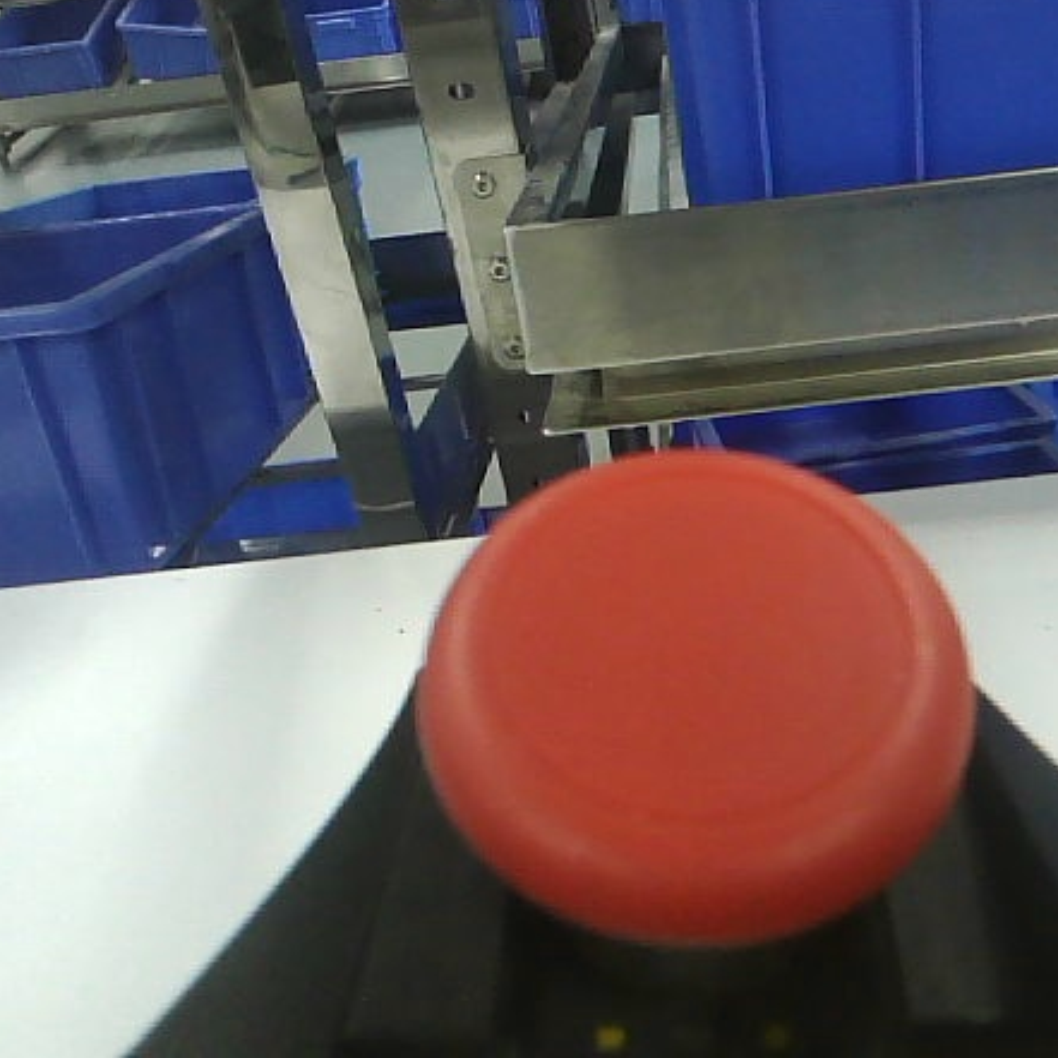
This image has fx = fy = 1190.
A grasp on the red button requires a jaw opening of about 3.8 centimeters.
